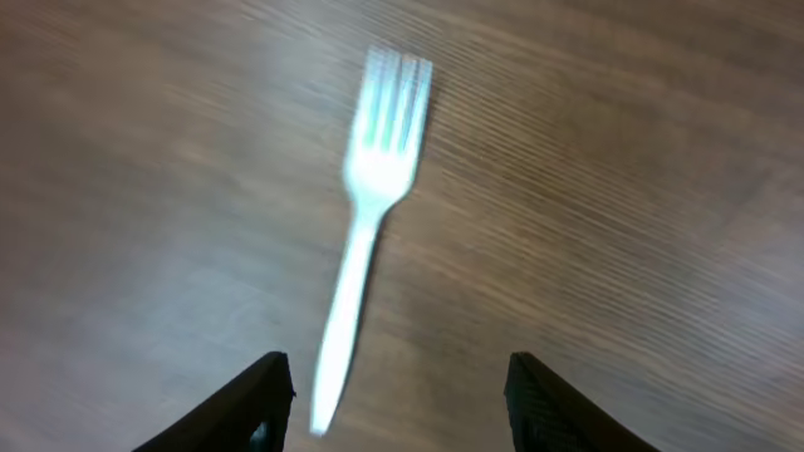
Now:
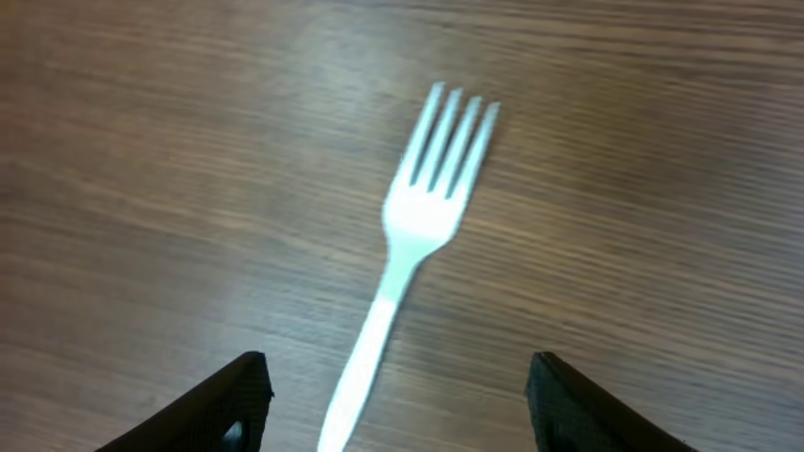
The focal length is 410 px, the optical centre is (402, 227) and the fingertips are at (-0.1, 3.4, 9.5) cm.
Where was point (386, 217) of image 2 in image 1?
[345, 176]
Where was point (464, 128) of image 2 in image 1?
[405, 95]
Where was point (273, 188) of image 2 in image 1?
[239, 131]
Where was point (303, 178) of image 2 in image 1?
[269, 127]
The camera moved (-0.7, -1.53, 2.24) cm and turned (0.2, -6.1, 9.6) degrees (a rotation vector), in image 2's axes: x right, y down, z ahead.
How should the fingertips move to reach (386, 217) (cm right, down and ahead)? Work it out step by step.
Same point in image 1: (345, 176)
Lens distortion: small
Without the rotation = (345, 176) rotated by (-0.2, 6.1, -9.6) degrees = (381, 184)
Disparity in y = 184 - 217 = -33 px
Pixels from centre = 184 - 227 = -43 px
Depth = (focal length × move down - pixels from centre × move ahead) / disparity = (410 × (-1.53) - (-43) × 2.24) / (-33) = (-627.3 - (-96.32)) / (-33) = -530.98 / (-33) = 16.1 cm
Right of the camera = (x - centre x) × depth / focal length = (386 - 402) × 16.1 / 410 = -0.6 cm
Down from the camera = (y - centre y) × depth / focal length = (217 - 227) × 16.1 / 410 = -0.4 cm
From the fingertips = (right, down, depth) - fingertips = (-0.6, -0.4, 16.1) - (-0.1, 3.4, 9.5) = (-0.5, -3.8, 6.6) cm
Between the fingers? no
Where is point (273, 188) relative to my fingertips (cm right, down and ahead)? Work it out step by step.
Same point in image 1: (239, 131)
Lens distortion: small
Without the rotation = (239, 131) rotated by (-0.2, 6.1, -9.6) degrees = (275, 160)
Disparity in y = 160 - 188 = -28 px
Pixels from centre = 160 - 227 = -67 px
Depth = (focal length × move down - pixels from centre × move ahead) / disparity = (410 × (-1.53) - (-67) × 2.24) / (-28) = (-627.3 - (-150.08)) / (-28) = -477.22 / (-28) = 17.0 cm
Right of the camera = (x - centre x) × depth / focal length = (273 - 402) × 17.0 / 410 = -5.3 cm
Down from the camera = (y - centre y) × depth / focal length = (188 - 227) × 17.0 / 410 = -1.6 cm
From the fingertips = (right, down, depth) - fingertips = (-5.3, -1.6, 17.0) - (-0.1, 3.4, 9.5) = (-5.2, -5.0, 7.5) cm
Between the fingers? no
